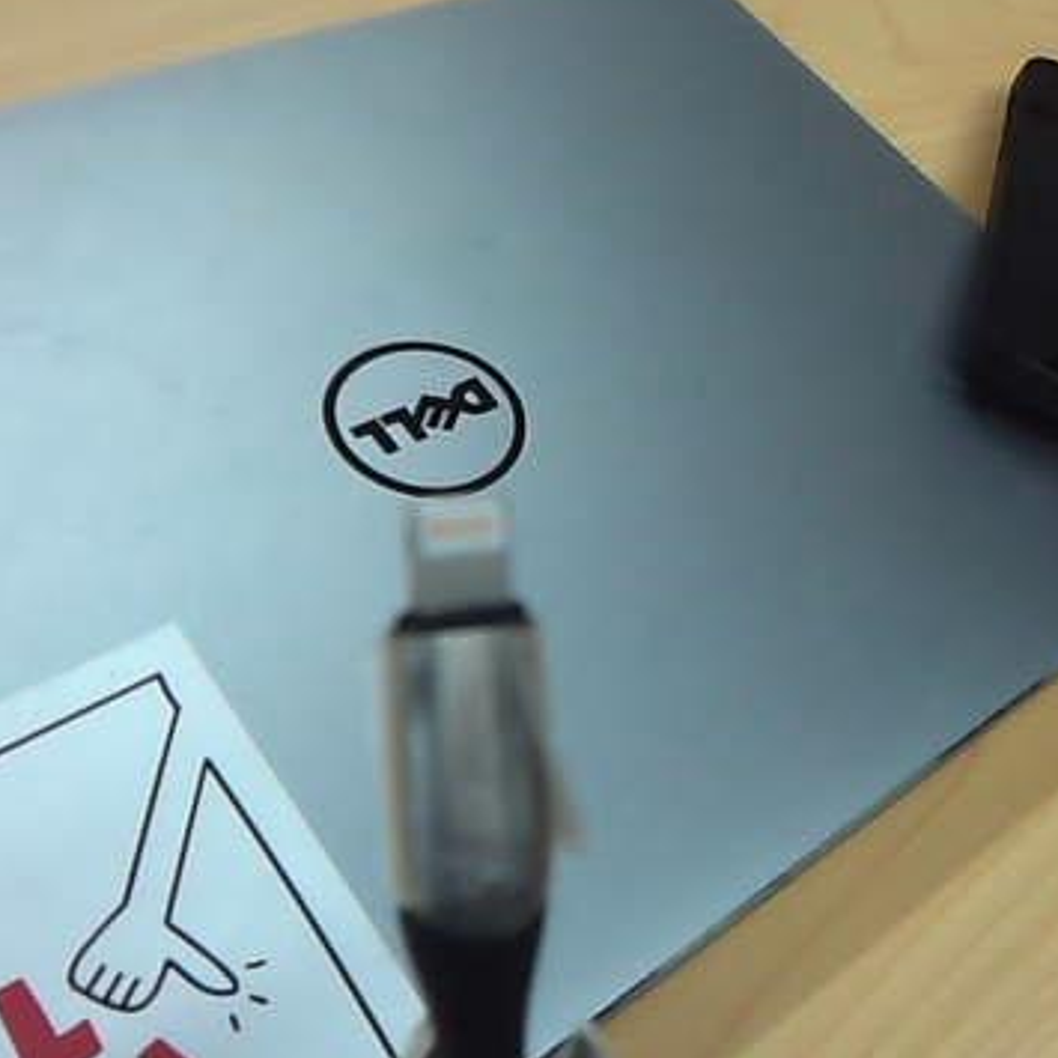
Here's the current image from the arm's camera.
Q: Is the Dell logo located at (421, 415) too wide to fit in the gripper, which opens to 7 cm?
[A] No
[B] Yes
A: A
Q: Is the Dell logo found to the left or right of the silver laptop in this wrist-cam image?
[A] left
[B] right
A: B
